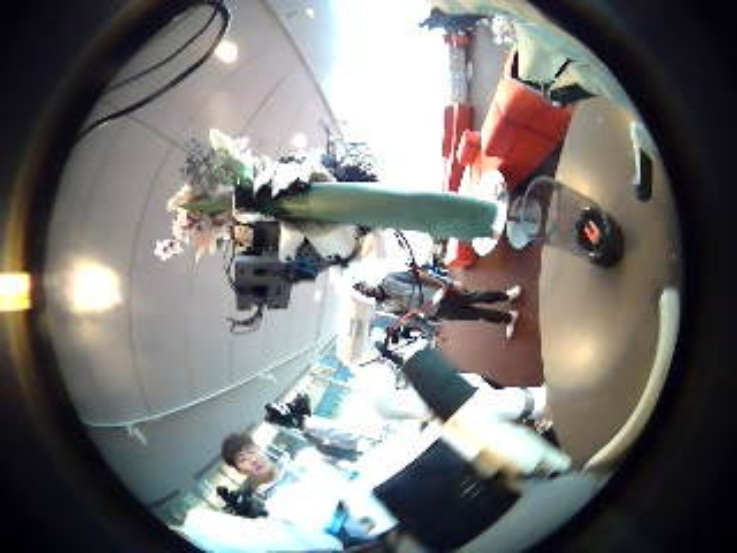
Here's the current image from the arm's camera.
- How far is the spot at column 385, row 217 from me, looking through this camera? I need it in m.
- 0.12 m
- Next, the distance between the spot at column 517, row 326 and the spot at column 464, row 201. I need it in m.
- 1.99 m
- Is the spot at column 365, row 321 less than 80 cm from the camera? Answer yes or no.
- Yes
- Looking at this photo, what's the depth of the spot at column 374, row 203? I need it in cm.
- 11 cm
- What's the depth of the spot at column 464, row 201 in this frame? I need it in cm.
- 9 cm
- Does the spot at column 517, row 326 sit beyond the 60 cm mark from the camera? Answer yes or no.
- Yes
